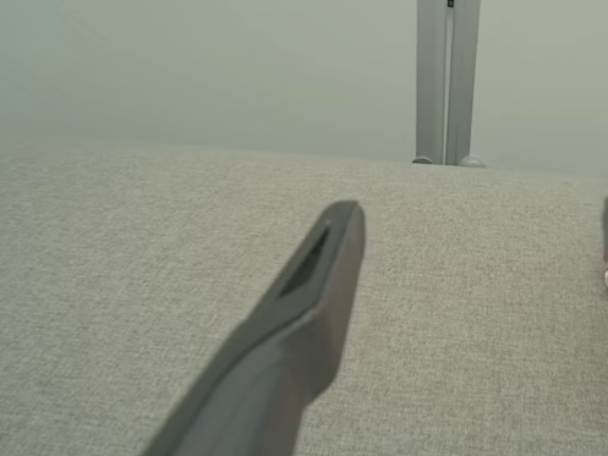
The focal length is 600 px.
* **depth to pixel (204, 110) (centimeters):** 86.7
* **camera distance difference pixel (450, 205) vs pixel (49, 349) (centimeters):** 9.2
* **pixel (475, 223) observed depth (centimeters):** 39.1
